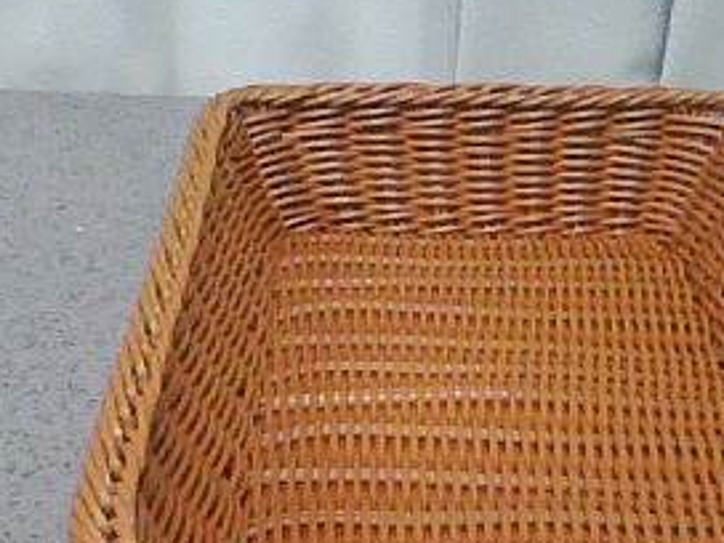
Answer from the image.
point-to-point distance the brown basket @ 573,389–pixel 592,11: 0.328 metres
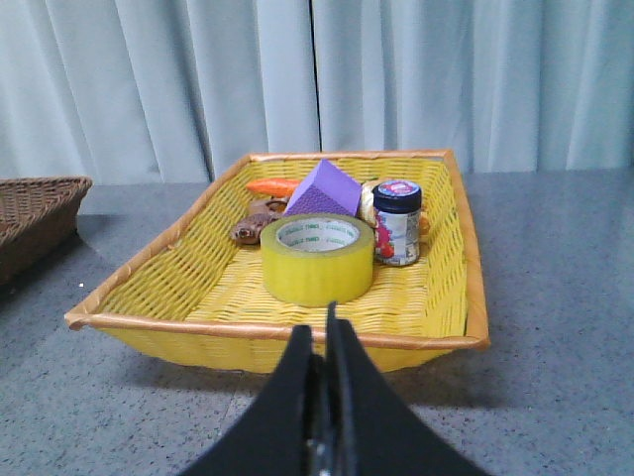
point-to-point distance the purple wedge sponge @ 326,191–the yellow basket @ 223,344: 0.232 metres
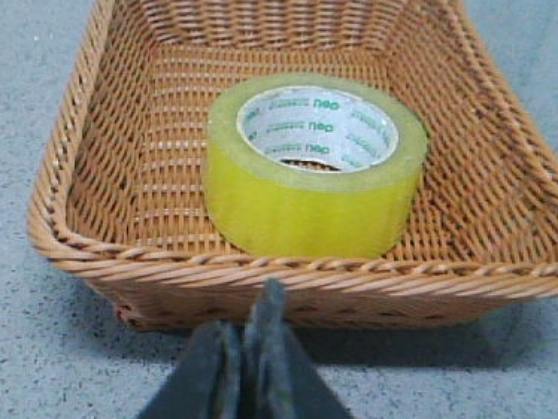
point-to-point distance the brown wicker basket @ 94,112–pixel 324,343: 0.167 metres
